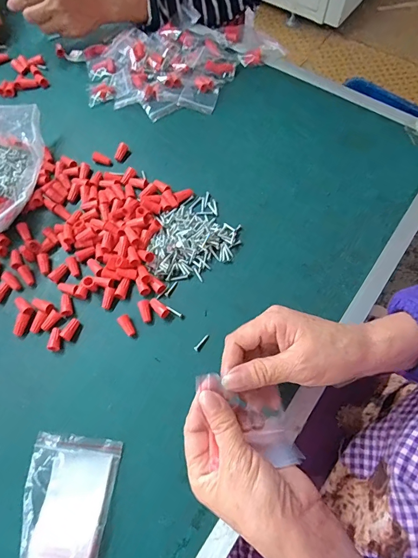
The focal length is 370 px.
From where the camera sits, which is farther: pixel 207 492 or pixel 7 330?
pixel 7 330

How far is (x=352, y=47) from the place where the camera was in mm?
1828

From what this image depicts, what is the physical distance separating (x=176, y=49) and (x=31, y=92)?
0.727 feet

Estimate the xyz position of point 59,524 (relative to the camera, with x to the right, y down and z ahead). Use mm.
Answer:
(-124, 204, 303)

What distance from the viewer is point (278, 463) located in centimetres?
28.6

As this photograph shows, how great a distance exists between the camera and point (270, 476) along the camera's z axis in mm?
249

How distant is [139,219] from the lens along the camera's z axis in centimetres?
40.7

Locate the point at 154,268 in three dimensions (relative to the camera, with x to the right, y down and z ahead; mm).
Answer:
(-59, -11, 393)

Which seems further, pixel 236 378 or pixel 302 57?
pixel 302 57

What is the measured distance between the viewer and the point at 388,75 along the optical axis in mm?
1829

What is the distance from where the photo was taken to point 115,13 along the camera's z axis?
0.540 meters

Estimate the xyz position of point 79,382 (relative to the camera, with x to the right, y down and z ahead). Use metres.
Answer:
(-0.129, 0.102, 0.363)

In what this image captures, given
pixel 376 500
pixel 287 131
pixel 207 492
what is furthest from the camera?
pixel 287 131

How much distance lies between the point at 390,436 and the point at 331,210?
9.79 inches

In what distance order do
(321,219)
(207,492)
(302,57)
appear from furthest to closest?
(302,57)
(321,219)
(207,492)

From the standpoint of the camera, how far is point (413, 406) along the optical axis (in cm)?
33.2

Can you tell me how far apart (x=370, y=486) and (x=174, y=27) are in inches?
25.36

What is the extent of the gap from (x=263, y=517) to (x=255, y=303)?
0.198m

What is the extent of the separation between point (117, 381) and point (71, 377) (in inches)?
1.90

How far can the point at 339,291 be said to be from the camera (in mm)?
390

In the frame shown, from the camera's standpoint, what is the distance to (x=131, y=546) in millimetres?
304

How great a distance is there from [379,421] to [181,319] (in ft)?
0.706

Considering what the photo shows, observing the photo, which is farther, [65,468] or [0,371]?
[0,371]
